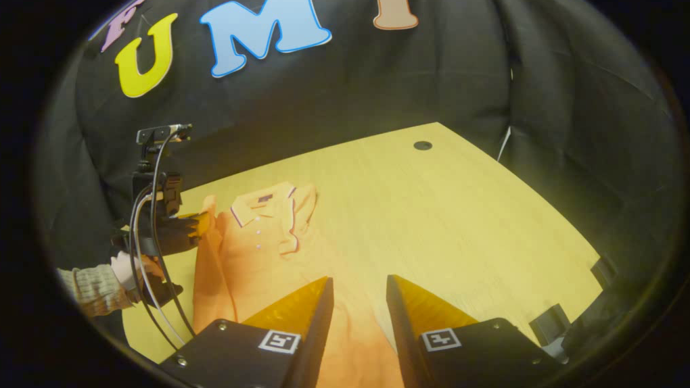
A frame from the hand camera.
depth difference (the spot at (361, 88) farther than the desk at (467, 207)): 8 inches.
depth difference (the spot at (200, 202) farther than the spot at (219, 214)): 4 inches.
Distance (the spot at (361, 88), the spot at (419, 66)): 8 inches.
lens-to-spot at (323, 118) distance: 25 inches.
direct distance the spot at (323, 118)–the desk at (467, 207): 20 inches.
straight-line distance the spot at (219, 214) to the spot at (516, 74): 39 inches.
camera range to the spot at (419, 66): 20 inches.
